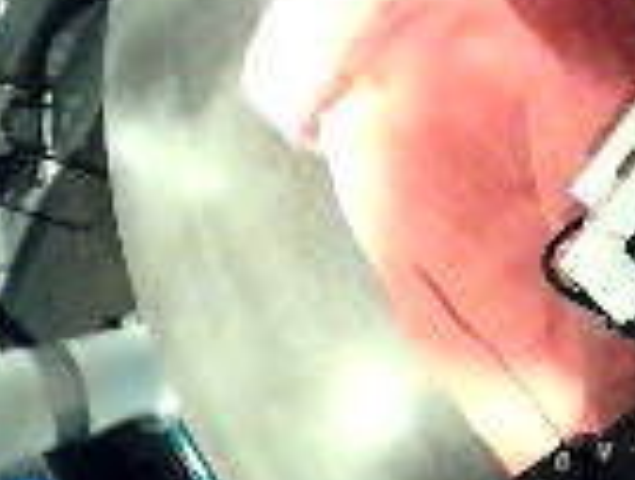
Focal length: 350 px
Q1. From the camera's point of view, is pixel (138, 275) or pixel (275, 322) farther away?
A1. Pixel (138, 275).

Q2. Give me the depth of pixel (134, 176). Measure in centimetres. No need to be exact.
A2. Around 31cm.

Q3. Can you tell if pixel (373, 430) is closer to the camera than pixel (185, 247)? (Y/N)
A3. Y.

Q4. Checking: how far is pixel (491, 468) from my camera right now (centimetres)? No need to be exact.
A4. Around 16cm.

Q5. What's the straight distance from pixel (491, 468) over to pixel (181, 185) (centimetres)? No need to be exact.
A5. Around 27cm.

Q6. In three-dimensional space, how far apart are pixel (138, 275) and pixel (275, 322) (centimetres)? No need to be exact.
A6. Around 15cm.

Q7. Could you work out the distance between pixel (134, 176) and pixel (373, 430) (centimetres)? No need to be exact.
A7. Around 27cm.

